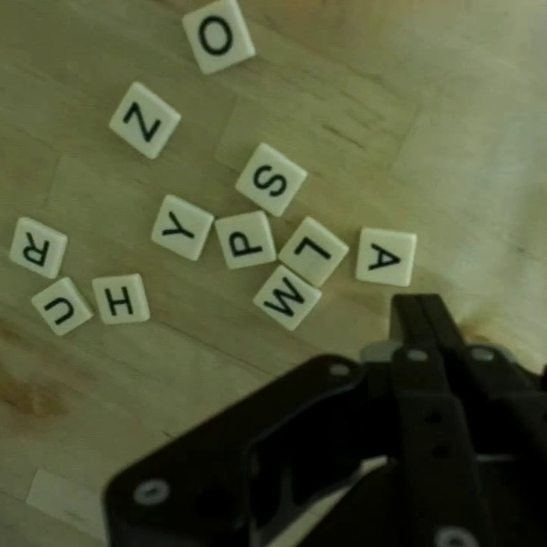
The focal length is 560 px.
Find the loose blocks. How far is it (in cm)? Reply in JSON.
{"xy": [245, 239], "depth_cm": 19.7}
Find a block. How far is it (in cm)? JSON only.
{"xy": [385, 256], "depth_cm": 19.1}
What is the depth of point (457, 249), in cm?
19.0
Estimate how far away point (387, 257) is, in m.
0.191
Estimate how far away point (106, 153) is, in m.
0.199
